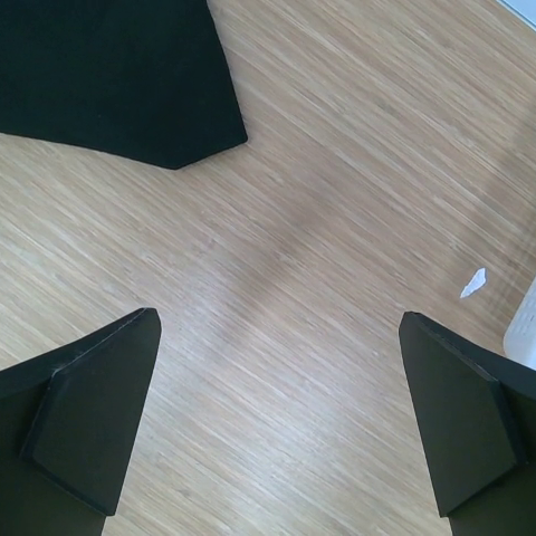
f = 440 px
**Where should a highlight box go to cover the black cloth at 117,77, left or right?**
Left.

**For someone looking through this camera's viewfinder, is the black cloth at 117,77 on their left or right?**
Left.

